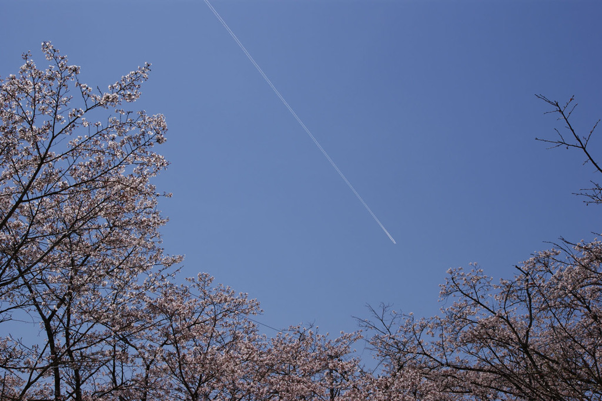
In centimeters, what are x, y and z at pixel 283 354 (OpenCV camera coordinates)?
(-82, 703, 1939)

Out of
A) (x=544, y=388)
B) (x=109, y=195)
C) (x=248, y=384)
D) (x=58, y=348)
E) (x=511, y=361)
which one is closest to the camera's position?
(x=544, y=388)

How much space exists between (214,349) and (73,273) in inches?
258

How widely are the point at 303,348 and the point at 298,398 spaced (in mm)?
3625

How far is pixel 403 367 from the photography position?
1730 centimetres

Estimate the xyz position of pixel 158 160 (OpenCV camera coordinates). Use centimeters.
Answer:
(-335, -95, 1000)

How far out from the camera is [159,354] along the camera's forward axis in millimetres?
13414

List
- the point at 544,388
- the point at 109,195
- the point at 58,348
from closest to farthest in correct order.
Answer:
the point at 544,388, the point at 109,195, the point at 58,348

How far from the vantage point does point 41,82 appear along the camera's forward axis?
8508 millimetres

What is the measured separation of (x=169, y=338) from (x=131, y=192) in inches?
242

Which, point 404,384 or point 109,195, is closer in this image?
point 109,195

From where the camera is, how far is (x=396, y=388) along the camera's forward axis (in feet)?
51.9

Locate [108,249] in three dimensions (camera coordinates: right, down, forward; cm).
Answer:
(-498, 127, 1101)

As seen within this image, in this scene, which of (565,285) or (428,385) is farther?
(428,385)

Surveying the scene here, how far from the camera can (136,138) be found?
9227 millimetres

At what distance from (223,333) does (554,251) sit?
11425 millimetres

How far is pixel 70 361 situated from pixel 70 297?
1.91 metres

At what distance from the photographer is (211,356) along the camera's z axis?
14484mm

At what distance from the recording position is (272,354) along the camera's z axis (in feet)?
59.9

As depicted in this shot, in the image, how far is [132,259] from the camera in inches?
487

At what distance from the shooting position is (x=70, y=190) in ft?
30.5

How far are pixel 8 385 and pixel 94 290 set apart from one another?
4.36 m

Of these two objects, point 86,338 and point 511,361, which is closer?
point 511,361
